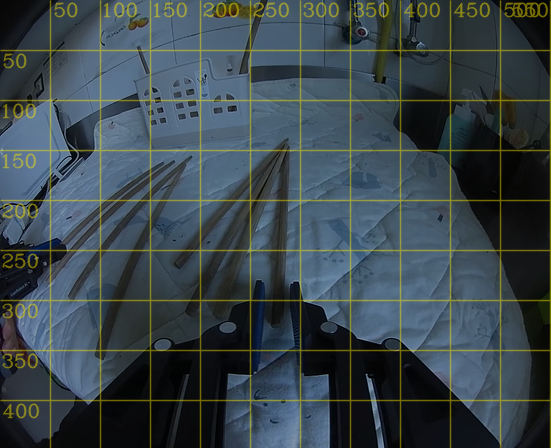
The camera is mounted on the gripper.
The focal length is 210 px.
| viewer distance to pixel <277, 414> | 3.1 in. |
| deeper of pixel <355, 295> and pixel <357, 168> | Pixel <357, 168>. |
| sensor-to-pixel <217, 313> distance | 4.8 in. |
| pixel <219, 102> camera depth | 10.5 in. |
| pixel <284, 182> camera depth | 8.3 in. |
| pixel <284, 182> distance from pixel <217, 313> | 5.6 in. |
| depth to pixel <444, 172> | 8.6 in. |
